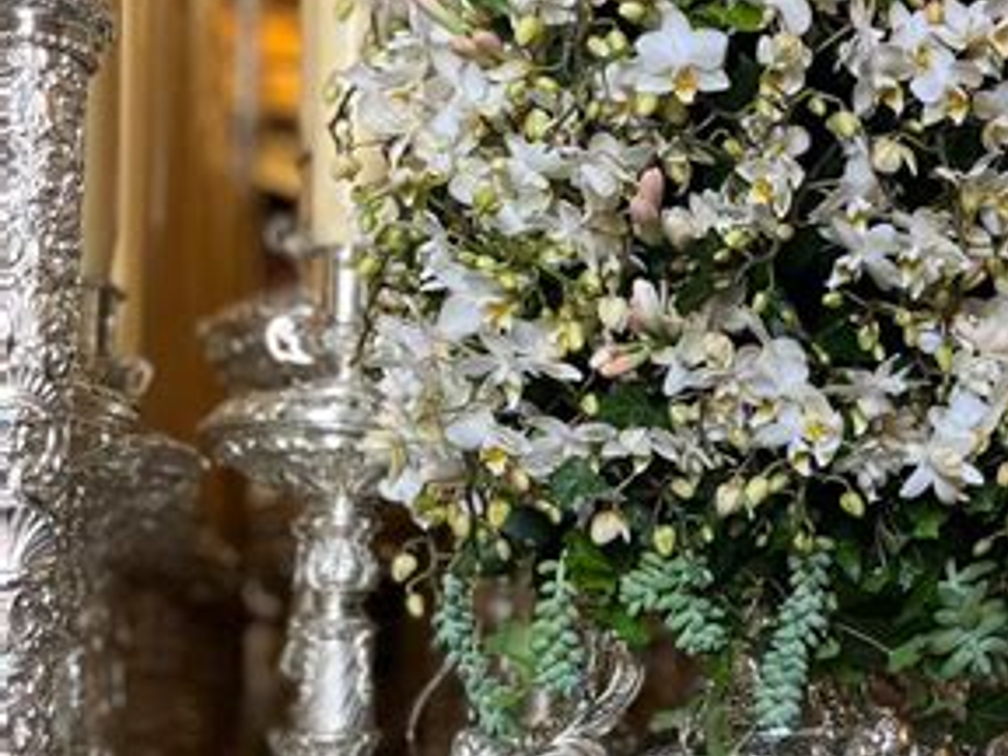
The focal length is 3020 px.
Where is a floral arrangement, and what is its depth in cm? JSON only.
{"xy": [750, 141], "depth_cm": 120.9}
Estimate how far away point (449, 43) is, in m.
1.243
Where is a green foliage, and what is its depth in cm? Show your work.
Pixel: (796, 642)
Endpoints: (771, 729), (820, 551)
Apparent size = √((820 - 771)² + (729 - 551)²) = 185 px
Real size ≈ 7.4 cm
Distance from the camera = focal length · real size / apparent size = 3020 · 7.4 / 185 = 120.8 cm
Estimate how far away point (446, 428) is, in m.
1.224
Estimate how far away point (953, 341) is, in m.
1.222
